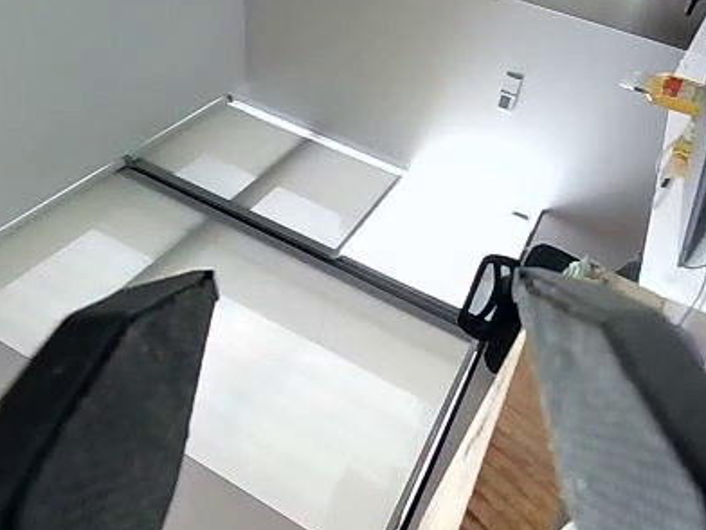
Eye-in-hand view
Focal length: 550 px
The camera sees the point at (595, 419) at a depth of 7.2cm.
As the crow flies, the point at (171, 381) to the point at (656, 316) is 7.0cm.
As the crow flies, the point at (595, 419) to the point at (600, 377) is 0.6cm.
Between the point at (670, 274) and the point at (600, 377), the greater distance from the camera belongs to the point at (670, 274).
Between the point at (171, 381) and the point at (667, 92), the one more in the foreground is the point at (171, 381).
Judging by eye, the point at (611, 453) is 6.8cm from the camera.
Measured from the camera, the point at (656, 316) is 7.3cm away.
